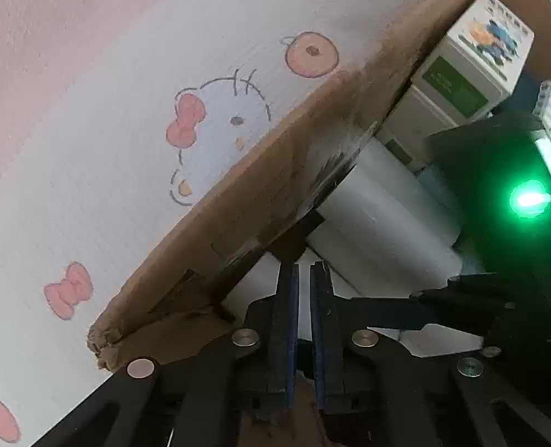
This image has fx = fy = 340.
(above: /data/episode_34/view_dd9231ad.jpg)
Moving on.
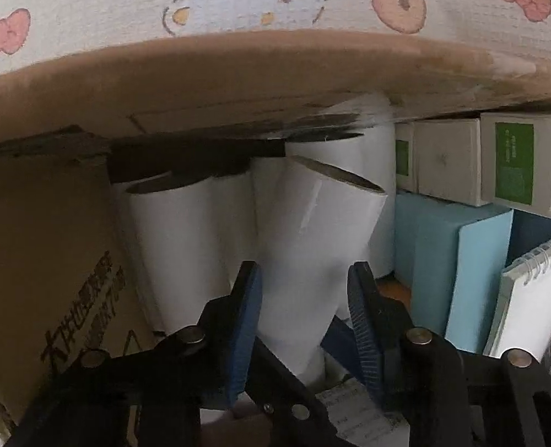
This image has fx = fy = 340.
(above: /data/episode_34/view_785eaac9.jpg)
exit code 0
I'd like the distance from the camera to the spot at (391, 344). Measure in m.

0.083 meters

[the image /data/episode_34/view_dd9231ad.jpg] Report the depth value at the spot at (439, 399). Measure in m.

0.066 meters

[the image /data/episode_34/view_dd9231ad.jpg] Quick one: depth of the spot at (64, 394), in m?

0.259 meters

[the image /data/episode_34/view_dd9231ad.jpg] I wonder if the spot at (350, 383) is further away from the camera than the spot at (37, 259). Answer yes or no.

no

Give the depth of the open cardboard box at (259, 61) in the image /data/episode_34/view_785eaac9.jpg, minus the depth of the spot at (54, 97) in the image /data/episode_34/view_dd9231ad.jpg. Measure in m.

-0.247 meters

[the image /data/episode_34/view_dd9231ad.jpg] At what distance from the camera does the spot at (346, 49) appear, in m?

0.298 meters

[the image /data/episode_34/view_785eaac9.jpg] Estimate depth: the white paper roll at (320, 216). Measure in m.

0.119 meters

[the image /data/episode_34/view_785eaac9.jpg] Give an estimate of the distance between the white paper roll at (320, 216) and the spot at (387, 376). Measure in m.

0.062 meters

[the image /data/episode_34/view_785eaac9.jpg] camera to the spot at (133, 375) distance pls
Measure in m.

0.074 meters

